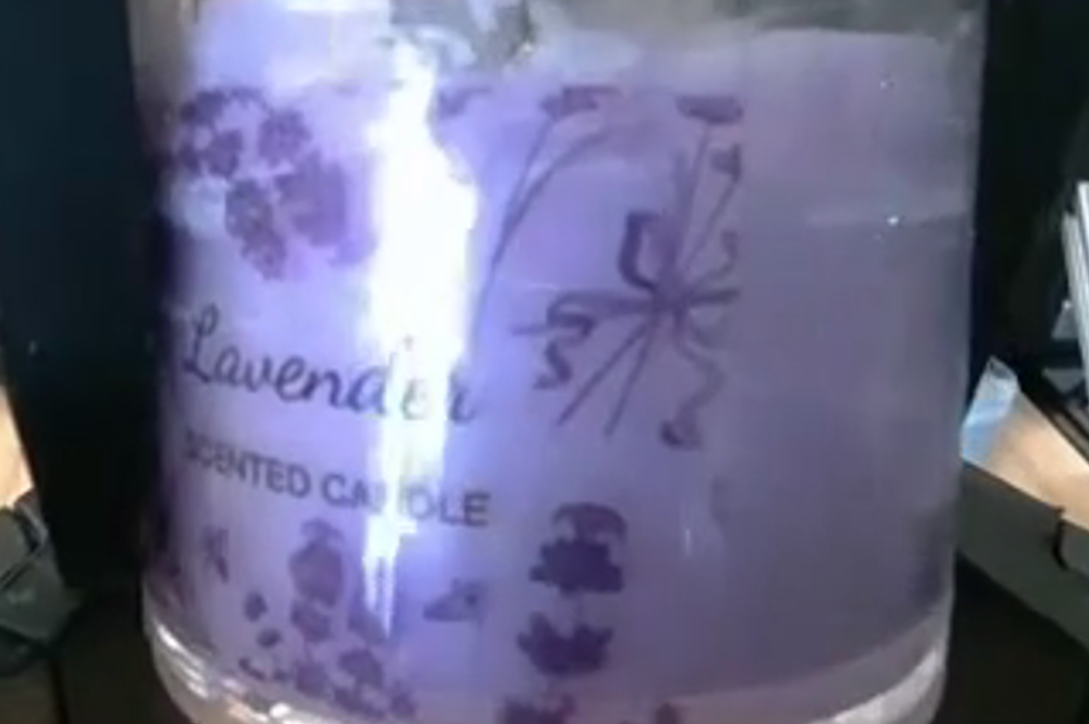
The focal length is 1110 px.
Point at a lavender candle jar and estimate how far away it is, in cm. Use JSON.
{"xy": [561, 278], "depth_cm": 4.8}
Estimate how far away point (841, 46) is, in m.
0.049
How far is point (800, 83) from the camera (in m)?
0.048
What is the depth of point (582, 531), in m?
0.050
